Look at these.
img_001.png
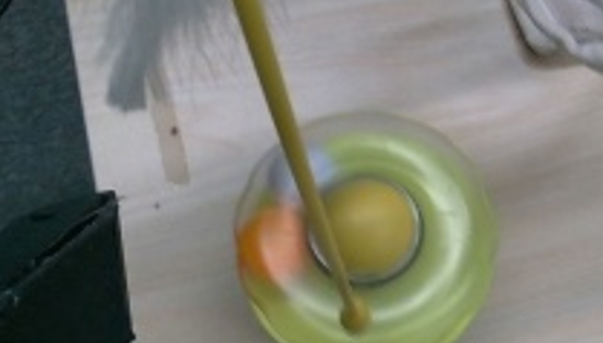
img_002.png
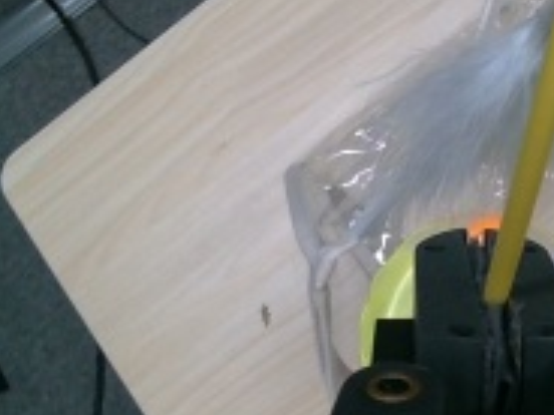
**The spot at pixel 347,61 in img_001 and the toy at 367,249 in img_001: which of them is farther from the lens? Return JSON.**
{"result": "spot at pixel 347,61 in img_001"}

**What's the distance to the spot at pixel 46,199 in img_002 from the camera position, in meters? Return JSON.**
{"result_m": 0.535}

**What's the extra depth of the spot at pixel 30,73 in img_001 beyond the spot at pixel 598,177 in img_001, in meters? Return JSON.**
{"result_m": 0.703}

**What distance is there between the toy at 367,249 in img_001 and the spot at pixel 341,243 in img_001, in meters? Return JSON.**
{"result_m": 0.009}

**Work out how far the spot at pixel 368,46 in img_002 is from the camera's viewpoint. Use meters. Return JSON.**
{"result_m": 0.476}

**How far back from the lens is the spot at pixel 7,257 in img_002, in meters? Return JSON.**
{"result_m": 1.302}

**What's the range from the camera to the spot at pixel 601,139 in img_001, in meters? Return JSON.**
{"result_m": 0.266}

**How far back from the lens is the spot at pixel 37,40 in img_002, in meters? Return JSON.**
{"result_m": 1.368}

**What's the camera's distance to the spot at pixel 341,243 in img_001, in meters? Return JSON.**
{"result_m": 0.207}

